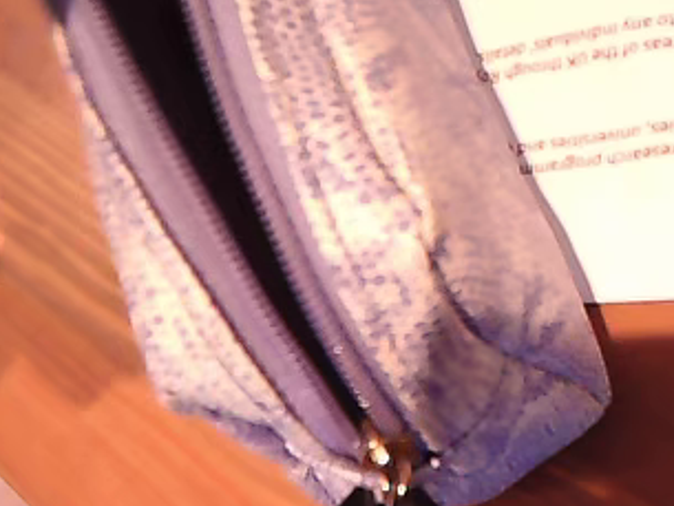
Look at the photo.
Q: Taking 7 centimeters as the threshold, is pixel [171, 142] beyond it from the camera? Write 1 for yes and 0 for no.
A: 1
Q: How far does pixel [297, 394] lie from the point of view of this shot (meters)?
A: 0.133 meters.
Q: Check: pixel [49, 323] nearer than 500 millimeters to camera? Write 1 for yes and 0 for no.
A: 1
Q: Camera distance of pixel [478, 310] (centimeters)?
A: 13.7 centimeters.
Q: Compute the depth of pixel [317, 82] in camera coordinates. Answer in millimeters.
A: 136 millimeters.
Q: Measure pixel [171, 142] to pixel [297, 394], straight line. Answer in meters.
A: 0.038 meters.
